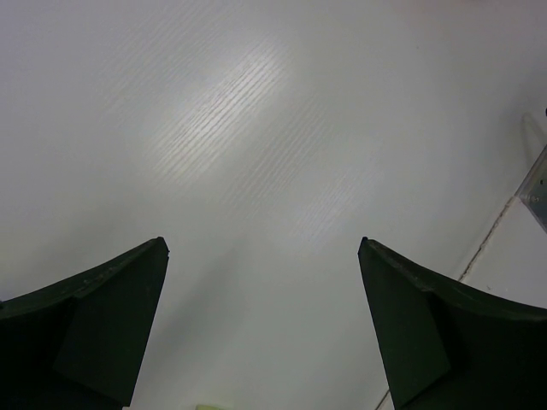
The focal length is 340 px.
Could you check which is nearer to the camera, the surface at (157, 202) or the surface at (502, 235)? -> the surface at (157, 202)
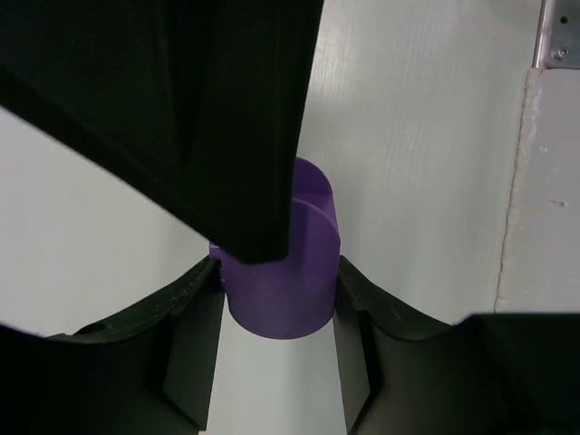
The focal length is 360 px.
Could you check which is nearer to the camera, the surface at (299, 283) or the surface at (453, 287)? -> the surface at (299, 283)
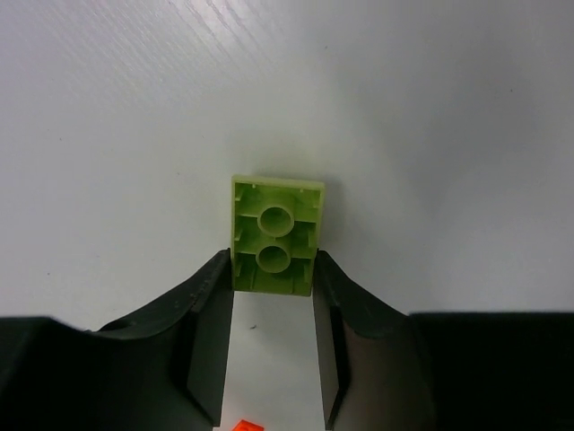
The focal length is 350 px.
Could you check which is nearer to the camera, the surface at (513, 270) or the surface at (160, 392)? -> the surface at (160, 392)
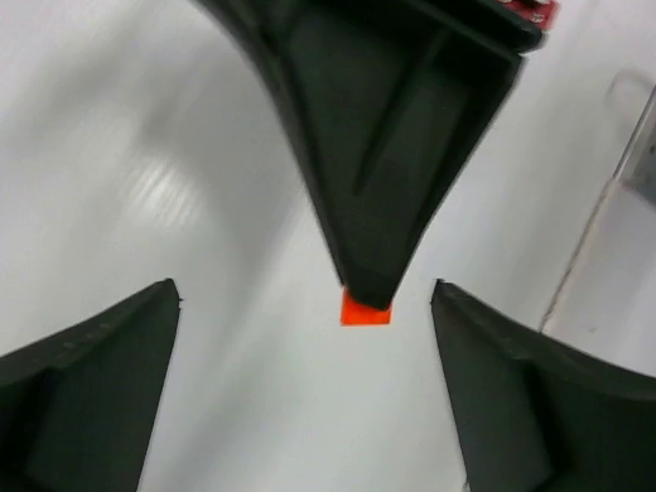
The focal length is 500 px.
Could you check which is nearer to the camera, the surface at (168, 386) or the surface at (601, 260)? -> the surface at (168, 386)
